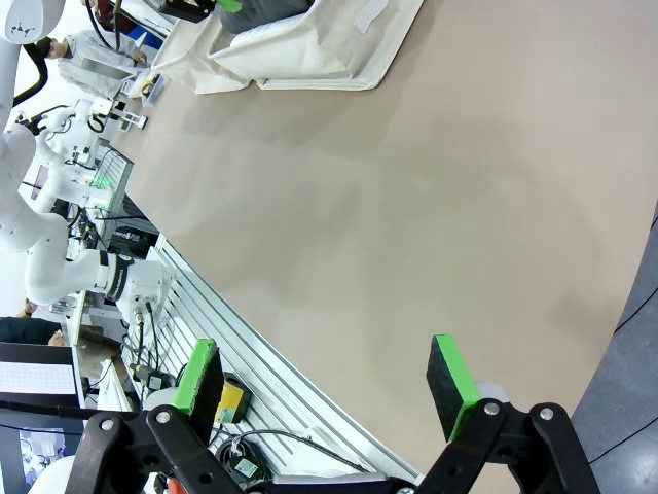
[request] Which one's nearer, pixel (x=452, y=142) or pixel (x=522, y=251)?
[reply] pixel (x=522, y=251)
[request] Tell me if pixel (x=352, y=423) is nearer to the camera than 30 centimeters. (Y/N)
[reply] N
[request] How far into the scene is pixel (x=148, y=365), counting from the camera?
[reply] about 94.6 centimeters
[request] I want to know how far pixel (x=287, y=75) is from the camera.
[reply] about 44.8 centimeters
